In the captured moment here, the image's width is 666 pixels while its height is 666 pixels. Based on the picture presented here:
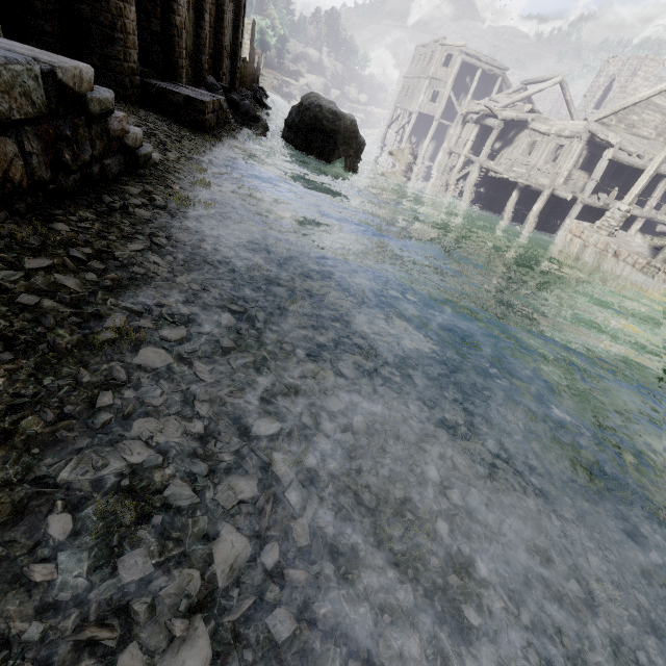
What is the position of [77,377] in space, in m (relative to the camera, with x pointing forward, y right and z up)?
(2.38, -1.83, -0.32)

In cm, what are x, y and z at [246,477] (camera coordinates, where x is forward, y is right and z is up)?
(237, -62, -102)

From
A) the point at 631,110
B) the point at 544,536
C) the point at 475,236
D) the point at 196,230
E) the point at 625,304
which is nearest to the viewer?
the point at 544,536

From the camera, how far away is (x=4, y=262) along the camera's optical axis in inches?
118

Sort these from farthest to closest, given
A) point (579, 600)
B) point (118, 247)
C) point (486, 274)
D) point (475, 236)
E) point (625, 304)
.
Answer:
1. point (475, 236)
2. point (625, 304)
3. point (486, 274)
4. point (118, 247)
5. point (579, 600)

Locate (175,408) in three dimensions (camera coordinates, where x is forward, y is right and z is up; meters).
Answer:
(2.55, -1.21, -0.58)

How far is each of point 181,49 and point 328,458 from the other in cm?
1804

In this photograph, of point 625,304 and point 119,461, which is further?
point 625,304

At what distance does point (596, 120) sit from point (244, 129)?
1890 centimetres

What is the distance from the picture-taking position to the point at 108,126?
16.9 ft

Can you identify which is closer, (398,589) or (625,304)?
(398,589)

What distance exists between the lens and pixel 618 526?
3.62m

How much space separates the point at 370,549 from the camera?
2355 mm

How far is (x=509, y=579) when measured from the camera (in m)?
2.64

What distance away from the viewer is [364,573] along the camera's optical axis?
2.21 m

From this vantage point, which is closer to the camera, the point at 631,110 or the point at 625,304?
the point at 625,304

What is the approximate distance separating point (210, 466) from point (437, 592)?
1805 mm

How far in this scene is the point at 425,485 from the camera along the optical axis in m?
3.05

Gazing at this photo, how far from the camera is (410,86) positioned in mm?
35969

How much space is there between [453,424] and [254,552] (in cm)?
279

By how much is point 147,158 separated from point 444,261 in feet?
26.9

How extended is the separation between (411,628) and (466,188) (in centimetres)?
2598

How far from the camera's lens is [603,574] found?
3.05m
